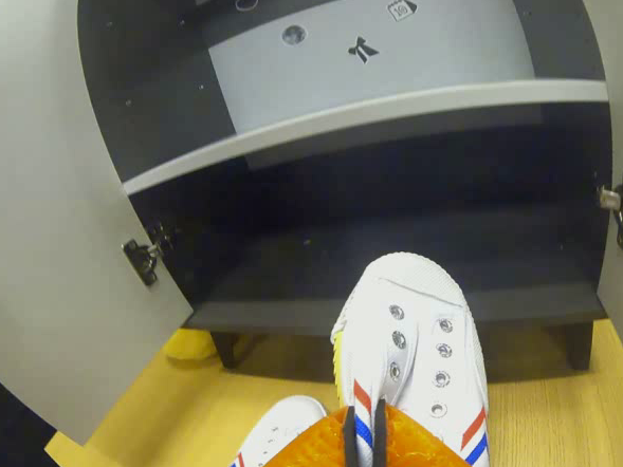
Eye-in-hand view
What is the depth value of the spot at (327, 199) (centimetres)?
Estimated at 58.8 centimetres.
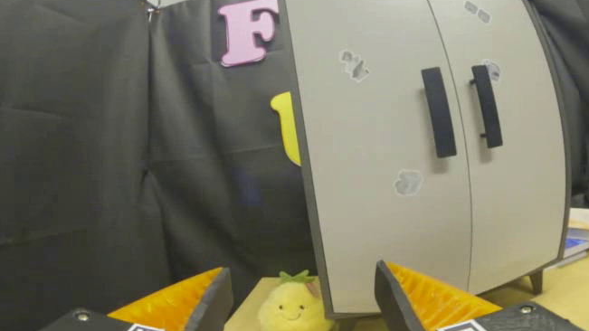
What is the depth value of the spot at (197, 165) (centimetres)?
Estimated at 106.3 centimetres.
